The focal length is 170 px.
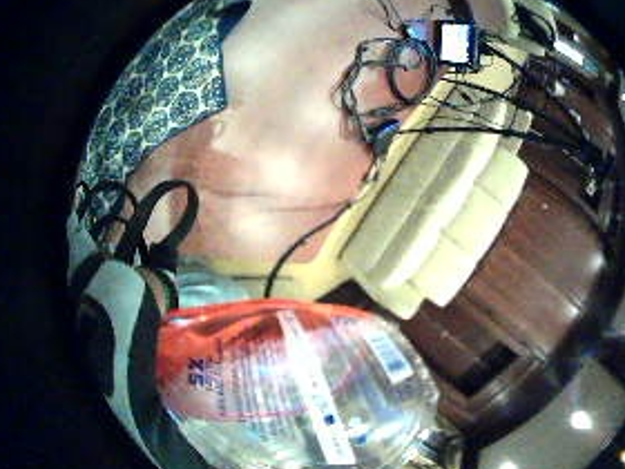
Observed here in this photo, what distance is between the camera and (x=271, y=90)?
18.8 centimetres

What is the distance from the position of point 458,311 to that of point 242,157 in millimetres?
2477

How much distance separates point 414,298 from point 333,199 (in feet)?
3.481

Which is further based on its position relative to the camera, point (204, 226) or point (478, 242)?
point (478, 242)

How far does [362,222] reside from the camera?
1168mm

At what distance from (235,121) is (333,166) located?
194 millimetres

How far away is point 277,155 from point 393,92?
28.2 cm

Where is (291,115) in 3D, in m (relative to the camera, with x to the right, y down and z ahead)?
(-0.037, -0.181, 0.224)

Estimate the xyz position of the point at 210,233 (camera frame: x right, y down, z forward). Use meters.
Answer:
(-0.174, -0.003, 0.268)

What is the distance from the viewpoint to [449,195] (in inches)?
31.55

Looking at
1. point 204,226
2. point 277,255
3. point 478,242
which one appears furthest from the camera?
point 478,242

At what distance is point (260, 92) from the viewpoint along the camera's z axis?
183mm

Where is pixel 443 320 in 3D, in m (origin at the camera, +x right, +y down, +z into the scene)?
(1.634, 1.116, 1.591)

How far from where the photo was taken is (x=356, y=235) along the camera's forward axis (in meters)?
1.189

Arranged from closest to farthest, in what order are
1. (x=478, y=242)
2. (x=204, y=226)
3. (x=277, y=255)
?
(x=204, y=226)
(x=277, y=255)
(x=478, y=242)

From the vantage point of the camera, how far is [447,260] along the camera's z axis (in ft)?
2.968

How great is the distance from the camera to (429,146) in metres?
0.860

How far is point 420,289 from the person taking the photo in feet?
3.333

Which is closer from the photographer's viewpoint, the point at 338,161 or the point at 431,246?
the point at 338,161

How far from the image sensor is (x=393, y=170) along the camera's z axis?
1.022 metres

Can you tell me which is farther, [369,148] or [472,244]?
[472,244]

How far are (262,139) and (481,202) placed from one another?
1.255m

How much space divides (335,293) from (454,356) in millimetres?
1976
